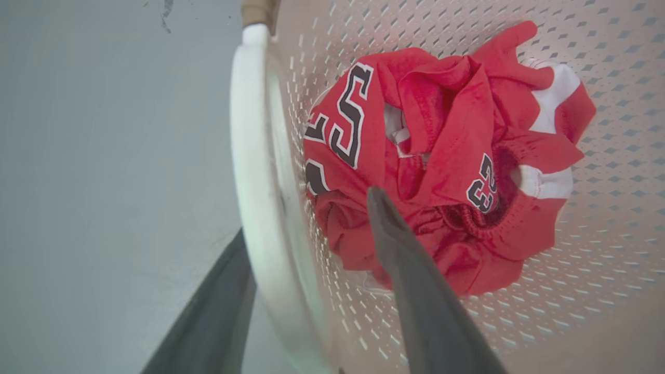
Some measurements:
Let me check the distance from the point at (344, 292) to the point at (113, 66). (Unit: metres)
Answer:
0.297 m
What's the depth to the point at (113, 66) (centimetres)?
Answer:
23.9 cm
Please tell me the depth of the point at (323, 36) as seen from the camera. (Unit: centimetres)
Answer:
15.1 cm
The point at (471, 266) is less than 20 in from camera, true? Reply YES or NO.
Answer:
YES
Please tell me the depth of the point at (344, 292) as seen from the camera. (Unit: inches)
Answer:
6.8 in
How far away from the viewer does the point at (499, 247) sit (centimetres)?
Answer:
20.1 cm
